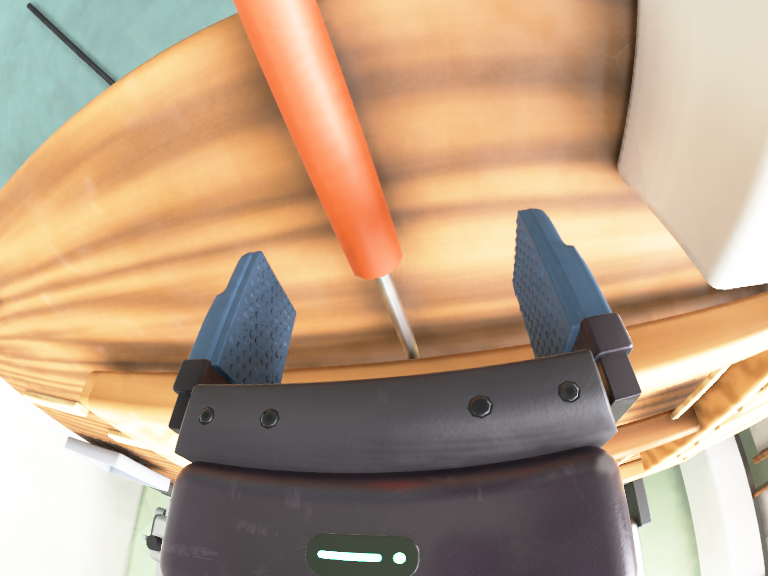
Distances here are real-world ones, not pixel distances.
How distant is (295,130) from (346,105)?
0.84 inches

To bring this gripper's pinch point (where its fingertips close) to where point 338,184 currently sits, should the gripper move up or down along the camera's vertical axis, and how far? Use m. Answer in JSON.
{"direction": "up", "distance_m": 0.033}

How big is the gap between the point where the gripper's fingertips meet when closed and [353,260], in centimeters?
3.6

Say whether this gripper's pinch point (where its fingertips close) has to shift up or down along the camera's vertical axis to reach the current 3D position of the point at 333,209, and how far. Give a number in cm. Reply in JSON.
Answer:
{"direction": "up", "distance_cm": 2.5}

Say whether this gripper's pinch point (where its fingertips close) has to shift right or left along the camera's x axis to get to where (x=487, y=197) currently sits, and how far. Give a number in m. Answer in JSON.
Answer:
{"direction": "right", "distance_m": 0.048}

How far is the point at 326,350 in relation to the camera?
0.26 metres

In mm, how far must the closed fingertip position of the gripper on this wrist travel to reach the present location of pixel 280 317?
50

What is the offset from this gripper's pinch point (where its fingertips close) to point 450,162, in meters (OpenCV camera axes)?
(0.027, -0.050, 0.018)

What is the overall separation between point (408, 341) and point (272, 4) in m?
0.20

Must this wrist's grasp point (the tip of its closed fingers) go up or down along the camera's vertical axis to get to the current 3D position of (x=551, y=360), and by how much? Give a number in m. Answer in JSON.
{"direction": "down", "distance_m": 0.023}

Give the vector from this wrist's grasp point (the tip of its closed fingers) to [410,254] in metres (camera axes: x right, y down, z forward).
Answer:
(0.011, -0.011, 0.058)

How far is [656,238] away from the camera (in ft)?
0.56

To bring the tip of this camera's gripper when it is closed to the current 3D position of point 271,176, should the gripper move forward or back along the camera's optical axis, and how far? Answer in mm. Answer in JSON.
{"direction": "forward", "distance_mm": 24}

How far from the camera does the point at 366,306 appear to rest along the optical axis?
0.22 meters

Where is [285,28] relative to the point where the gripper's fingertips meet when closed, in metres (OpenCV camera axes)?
(-0.036, -0.077, -0.045)

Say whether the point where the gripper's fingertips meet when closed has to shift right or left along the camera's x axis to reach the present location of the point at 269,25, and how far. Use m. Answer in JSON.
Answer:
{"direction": "left", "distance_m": 0.041}

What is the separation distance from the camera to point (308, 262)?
0.20m

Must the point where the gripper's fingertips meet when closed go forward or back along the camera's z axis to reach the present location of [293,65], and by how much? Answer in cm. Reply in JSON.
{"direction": "back", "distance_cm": 3.5}

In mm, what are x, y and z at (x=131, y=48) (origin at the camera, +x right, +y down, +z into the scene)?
(-741, -703, 629)
